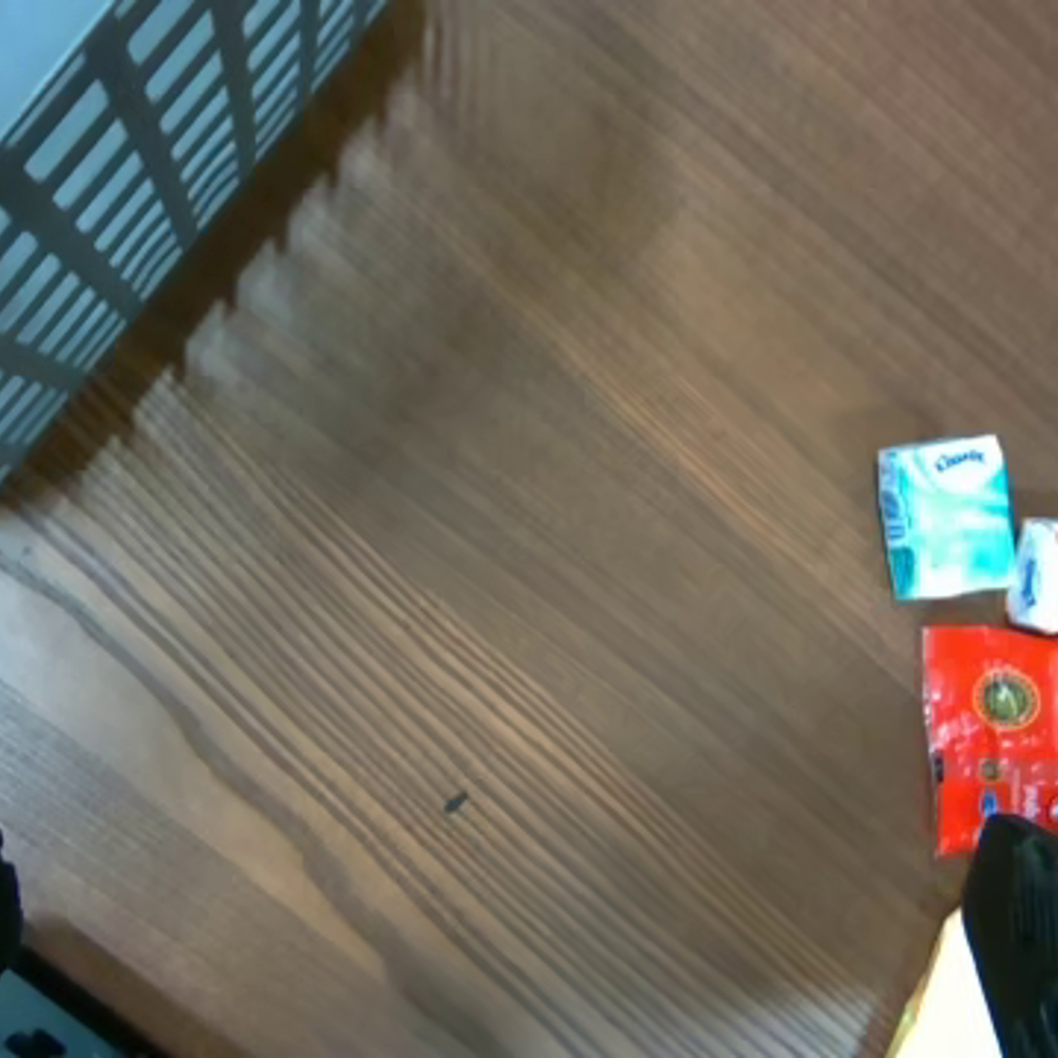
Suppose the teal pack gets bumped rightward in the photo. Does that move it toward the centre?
no
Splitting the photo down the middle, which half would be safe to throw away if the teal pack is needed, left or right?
left
